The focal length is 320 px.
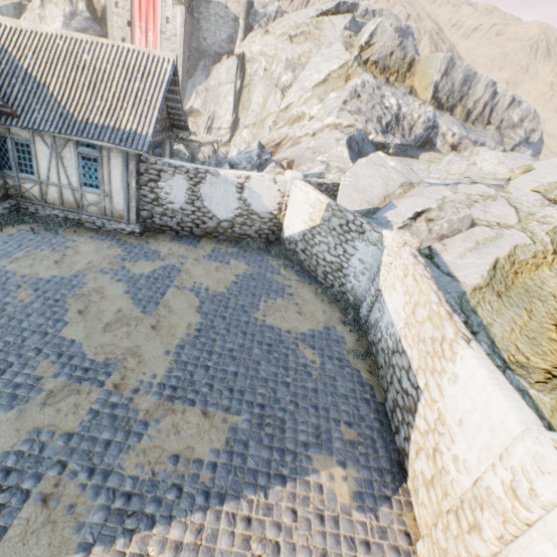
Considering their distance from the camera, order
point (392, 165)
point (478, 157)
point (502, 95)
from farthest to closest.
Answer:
point (502, 95) → point (478, 157) → point (392, 165)

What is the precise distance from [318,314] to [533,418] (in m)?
6.63

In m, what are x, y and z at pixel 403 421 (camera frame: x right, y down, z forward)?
(2.68, 3.07, 7.15)

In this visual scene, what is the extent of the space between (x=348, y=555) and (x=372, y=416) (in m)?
2.88

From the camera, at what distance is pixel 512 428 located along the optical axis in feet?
14.4

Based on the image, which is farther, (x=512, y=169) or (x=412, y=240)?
(x=512, y=169)

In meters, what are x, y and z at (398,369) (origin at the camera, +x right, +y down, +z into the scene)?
(2.83, 2.14, 7.82)

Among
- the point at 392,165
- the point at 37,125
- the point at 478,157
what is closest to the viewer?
the point at 37,125

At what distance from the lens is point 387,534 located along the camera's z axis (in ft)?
18.8

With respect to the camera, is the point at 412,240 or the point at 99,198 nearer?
the point at 412,240

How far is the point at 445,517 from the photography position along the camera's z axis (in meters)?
5.11

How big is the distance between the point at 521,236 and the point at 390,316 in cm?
555

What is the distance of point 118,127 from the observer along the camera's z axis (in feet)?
35.0

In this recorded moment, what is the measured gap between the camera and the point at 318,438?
696cm

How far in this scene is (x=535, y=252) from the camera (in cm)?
1007

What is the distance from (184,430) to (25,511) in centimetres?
256

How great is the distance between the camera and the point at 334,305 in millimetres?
11404

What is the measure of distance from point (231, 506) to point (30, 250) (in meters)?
10.0

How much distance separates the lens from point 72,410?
6.30 meters

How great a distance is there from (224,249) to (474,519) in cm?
1087

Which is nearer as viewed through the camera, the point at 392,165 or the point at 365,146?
the point at 392,165

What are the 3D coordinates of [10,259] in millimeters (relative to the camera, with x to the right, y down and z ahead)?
(-8381, -591, 9759)

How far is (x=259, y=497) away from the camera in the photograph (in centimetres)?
577
